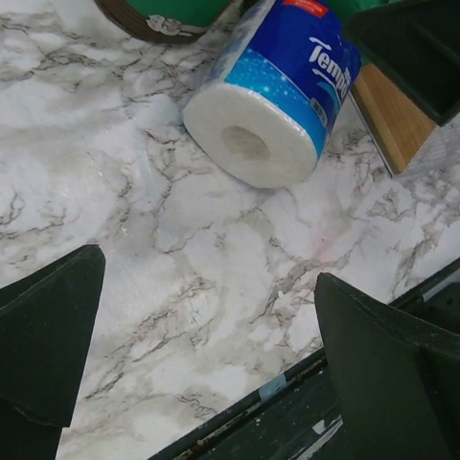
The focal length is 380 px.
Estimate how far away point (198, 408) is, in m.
0.313
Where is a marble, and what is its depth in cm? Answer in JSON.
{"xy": [52, 148], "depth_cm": 26.4}
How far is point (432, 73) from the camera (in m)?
0.182
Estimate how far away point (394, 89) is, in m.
0.468
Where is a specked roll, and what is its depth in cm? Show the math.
Pixel: (261, 115)
Edge pixels: (221, 53), (333, 124)
Span in pixels = sqrt((333 - 221)^2 + (124 - 53)^2) = 133 px
True span ≈ 9.6 cm
Distance = focal length * true span / span in pixels = 380 * 9.6 / 133 = 27.4 cm
